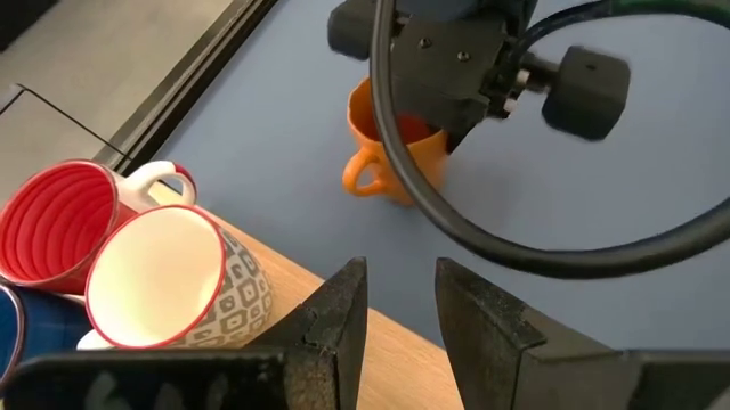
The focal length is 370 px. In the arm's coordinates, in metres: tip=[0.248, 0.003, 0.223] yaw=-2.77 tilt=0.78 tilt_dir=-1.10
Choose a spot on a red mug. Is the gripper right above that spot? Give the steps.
Red mug: at (51, 229)
Where the gripper would land: (406, 335)
Gap right in the picture ≈ -0.261 m
Gap up in the picture ≈ 0.072 m
Picture right, in the arm's axes = (cos(yaw), sin(yaw)) = (cos(-2.77), sin(-2.77)) = (-0.932, -0.363)
Picture up, in the arm's axes = (-sin(yaw), cos(yaw)) = (0.363, -0.932)
Move = gap right * picture right + gap up * picture up = -0.261 * (-0.932, -0.363) + 0.072 * (0.363, -0.932) = (0.269, 0.028) m
New position = tip + move = (0.248, 0.003) + (0.269, 0.028) = (0.517, 0.031) m
Distance to move = sqrt(0.269^2 + 0.028^2) = 0.270 m
Lined up (within 0.02 m)? 0.270 >= 0.02, so no
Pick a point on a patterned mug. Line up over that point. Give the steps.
Patterned mug: at (172, 286)
Where the gripper would land: (406, 335)
Gap right in the picture ≈ -0.143 m
Gap up in the picture ≈ 0.022 m
Picture right, in the arm's axes = (cos(yaw), sin(yaw)) = (cos(-2.77), sin(-2.77)) = (-0.932, -0.363)
Picture up, in the arm's axes = (-sin(yaw), cos(yaw)) = (0.363, -0.932)
Move = gap right * picture right + gap up * picture up = -0.143 * (-0.932, -0.363) + 0.022 * (0.363, -0.932) = (0.141, 0.031) m
New position = tip + move = (0.248, 0.003) + (0.141, 0.031) = (0.389, 0.034) m
Distance to move = sqrt(0.141^2 + 0.031^2) = 0.144 m
Lined up before the move (within 0.02 m)? 0.144 >= 0.02, so no
